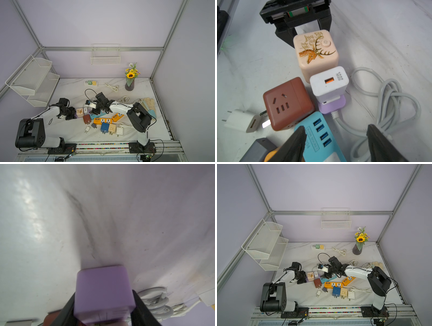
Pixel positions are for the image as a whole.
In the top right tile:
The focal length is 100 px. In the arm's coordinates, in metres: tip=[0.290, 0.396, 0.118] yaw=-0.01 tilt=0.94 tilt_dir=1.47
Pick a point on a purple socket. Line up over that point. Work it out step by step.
Purple socket: at (334, 105)
Going straight down, the gripper lands at: (331, 130)
Gap right in the picture ≈ 0.004 m
Gap up in the picture ≈ 0.036 m
Picture right, in the arm's axes = (cos(yaw), sin(yaw)) = (cos(-0.01), sin(-0.01)) = (1.000, -0.010)
Picture up, in the arm's axes = (-sin(yaw), cos(yaw)) = (0.010, 1.000)
Move = gap right · picture right + gap up · picture up = 0.004 · (1.000, -0.010) + 0.036 · (0.010, 1.000) = (0.004, 0.036) m
Target = tip + move = (0.290, 0.396) + (0.004, 0.036) = (0.294, 0.432) m
Length of the move = √(0.004² + 0.036²) = 0.036 m
Already lined up (within 0.02 m)? 0.036 ≥ 0.02, so no
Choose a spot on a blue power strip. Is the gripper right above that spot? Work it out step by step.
Blue power strip: at (318, 134)
Going straight down, the gripper lands at: (331, 130)
Gap right in the picture ≈ -0.019 m
Gap up in the picture ≈ -0.006 m
Picture right, in the arm's axes = (cos(yaw), sin(yaw)) = (cos(-0.01), sin(-0.01)) = (1.000, -0.010)
Picture up, in the arm's axes = (-sin(yaw), cos(yaw)) = (0.010, 1.000)
Move = gap right · picture right + gap up · picture up = -0.019 · (1.000, -0.010) + (-0.006) · (0.010, 1.000) = (-0.019, -0.006) m
Target = tip + move = (0.290, 0.396) + (-0.019, -0.006) = (0.271, 0.390) m
Length of the move = √((-0.019)² + (-0.006)²) = 0.01992 m
Lined up (within 0.02 m)? 0.01992 < 0.02, so yes
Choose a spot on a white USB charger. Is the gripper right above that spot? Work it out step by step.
White USB charger: at (329, 81)
Going straight down, the gripper lands at: (331, 130)
Gap right in the picture ≈ -0.008 m
Gap up in the picture ≈ 0.056 m
Picture right, in the arm's axes = (cos(yaw), sin(yaw)) = (cos(-0.01), sin(-0.01)) = (1.000, -0.010)
Picture up, in the arm's axes = (-sin(yaw), cos(yaw)) = (0.010, 1.000)
Move = gap right · picture right + gap up · picture up = -0.008 · (1.000, -0.010) + 0.056 · (0.010, 1.000) = (-0.007, 0.056) m
Target = tip + move = (0.290, 0.396) + (-0.007, 0.056) = (0.283, 0.452) m
Length of the move = √((-0.007)² + 0.056²) = 0.056 m
Lined up (within 0.02 m)? 0.056 ≥ 0.02, so no
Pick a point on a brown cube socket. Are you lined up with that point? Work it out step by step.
Brown cube socket: at (287, 103)
Going straight down, the gripper lands at: (331, 130)
Gap right in the picture ≈ -0.066 m
Gap up in the picture ≈ 0.031 m
Picture right, in the arm's axes = (cos(yaw), sin(yaw)) = (cos(-0.01), sin(-0.01)) = (1.000, -0.010)
Picture up, in the arm's axes = (-sin(yaw), cos(yaw)) = (0.010, 1.000)
Move = gap right · picture right + gap up · picture up = -0.066 · (1.000, -0.010) + 0.031 · (0.010, 1.000) = (-0.066, 0.032) m
Target = tip + move = (0.290, 0.396) + (-0.066, 0.032) = (0.224, 0.428) m
Length of the move = √((-0.066)² + 0.032²) = 0.073 m
Lined up (within 0.02 m)? 0.073 ≥ 0.02, so no
